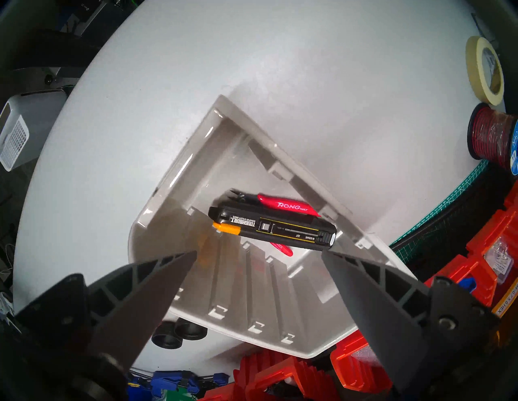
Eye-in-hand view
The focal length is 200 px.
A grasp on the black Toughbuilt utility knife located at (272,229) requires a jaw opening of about 3.9 centimetres.
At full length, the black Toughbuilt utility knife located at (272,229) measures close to 16.2 centimetres.
